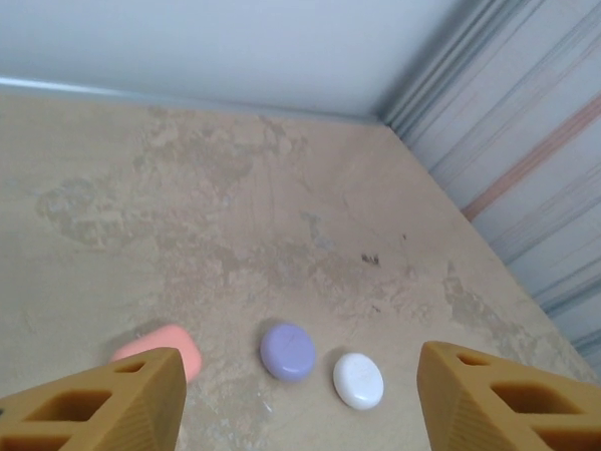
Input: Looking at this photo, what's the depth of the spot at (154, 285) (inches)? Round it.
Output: 13 in
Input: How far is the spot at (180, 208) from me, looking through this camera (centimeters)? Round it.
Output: 39 cm
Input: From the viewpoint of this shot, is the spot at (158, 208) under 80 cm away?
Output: Yes
